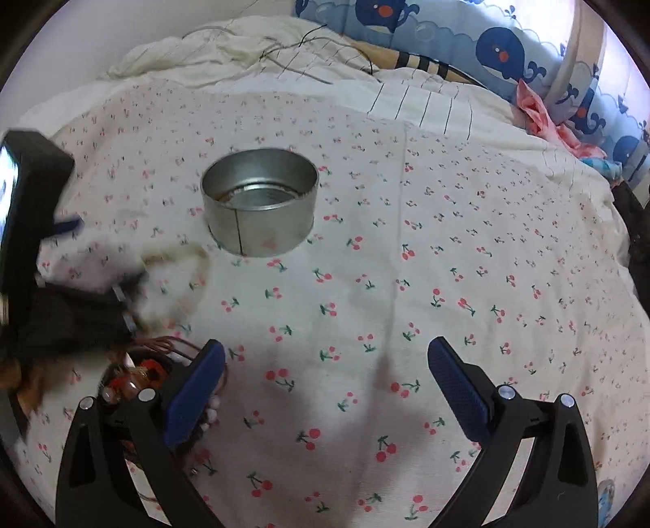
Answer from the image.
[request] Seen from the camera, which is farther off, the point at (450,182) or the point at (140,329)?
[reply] The point at (450,182).
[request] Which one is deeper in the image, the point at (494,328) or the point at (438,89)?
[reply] The point at (438,89).
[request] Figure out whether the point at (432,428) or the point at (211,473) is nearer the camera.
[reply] The point at (211,473).
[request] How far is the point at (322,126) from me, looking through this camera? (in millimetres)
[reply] Roughly 336 millimeters.
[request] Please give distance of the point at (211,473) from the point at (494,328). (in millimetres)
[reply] Roughly 228 millimeters.
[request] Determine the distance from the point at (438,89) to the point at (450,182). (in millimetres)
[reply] Roughly 512 millimeters.
